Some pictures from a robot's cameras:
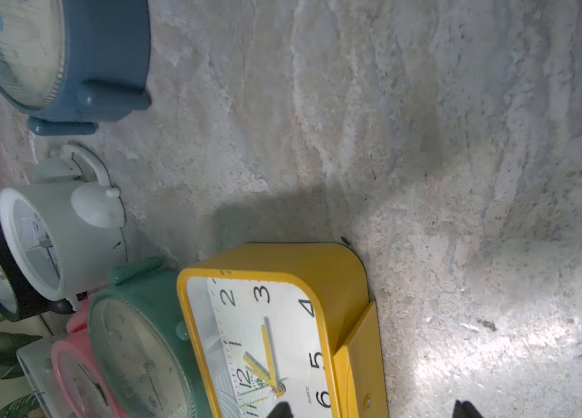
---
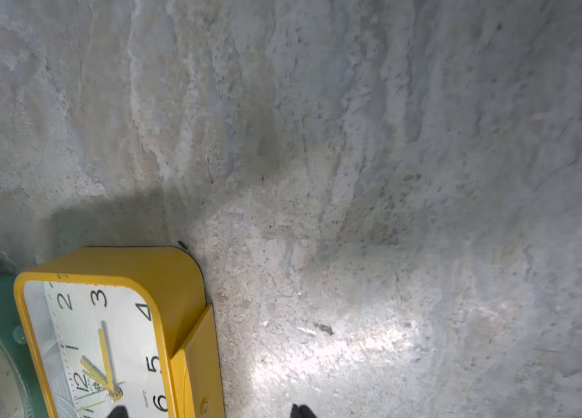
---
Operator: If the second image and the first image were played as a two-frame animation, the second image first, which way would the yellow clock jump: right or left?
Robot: right
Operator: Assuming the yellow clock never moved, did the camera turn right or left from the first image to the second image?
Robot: right
